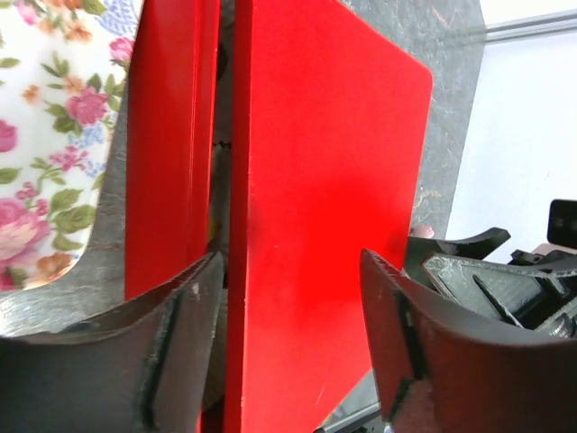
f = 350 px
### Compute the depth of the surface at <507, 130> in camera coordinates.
I'd say 689mm.

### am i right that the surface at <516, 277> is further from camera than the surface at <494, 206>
Nope.

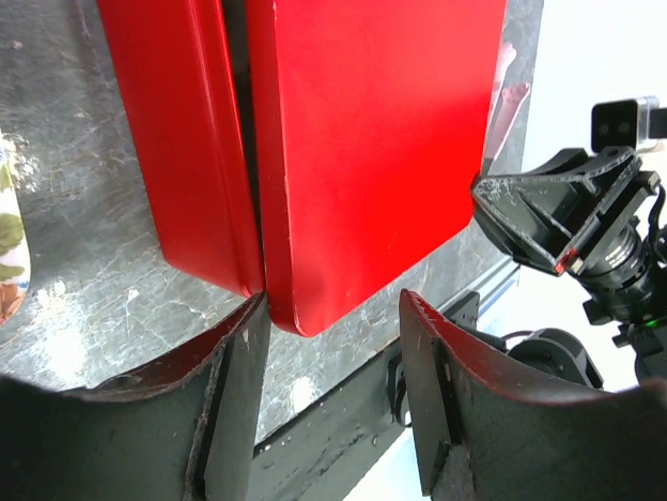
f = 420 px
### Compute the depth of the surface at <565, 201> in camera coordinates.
I'd say 290mm.

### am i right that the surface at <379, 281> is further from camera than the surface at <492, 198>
Nope.

